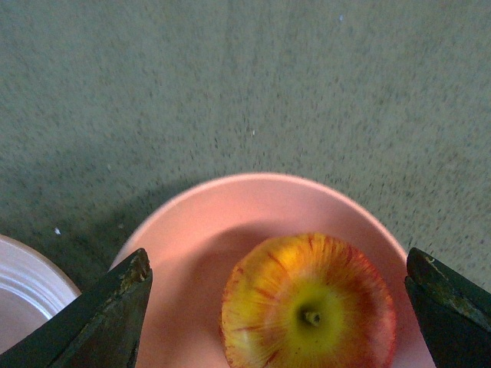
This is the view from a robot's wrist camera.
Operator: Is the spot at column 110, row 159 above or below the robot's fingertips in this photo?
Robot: above
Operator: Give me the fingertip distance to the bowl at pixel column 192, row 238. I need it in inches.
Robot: about 2.3 inches
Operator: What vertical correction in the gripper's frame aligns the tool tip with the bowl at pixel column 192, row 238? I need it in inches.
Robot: 1.0 inches down
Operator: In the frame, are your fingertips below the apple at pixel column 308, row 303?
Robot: no
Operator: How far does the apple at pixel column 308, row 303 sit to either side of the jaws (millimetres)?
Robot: 14 millimetres to the right
